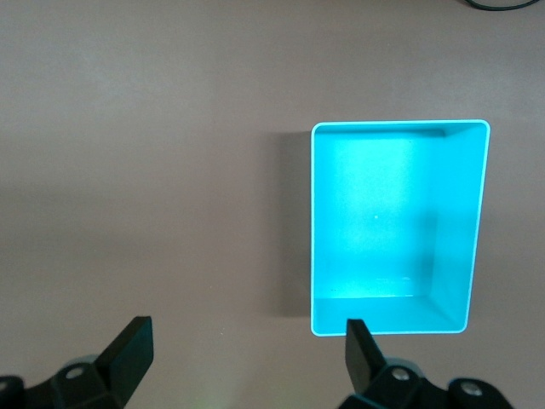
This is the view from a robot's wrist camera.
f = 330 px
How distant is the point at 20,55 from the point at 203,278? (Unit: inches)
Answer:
Roughly 18.4 inches
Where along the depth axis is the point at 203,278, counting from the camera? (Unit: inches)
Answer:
Roughly 23.4 inches
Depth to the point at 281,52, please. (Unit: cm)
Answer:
Roughly 51.7 centimeters
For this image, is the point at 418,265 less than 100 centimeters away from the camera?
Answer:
Yes
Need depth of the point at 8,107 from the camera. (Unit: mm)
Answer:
Roughly 534 millimeters
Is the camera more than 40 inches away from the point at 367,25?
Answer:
No
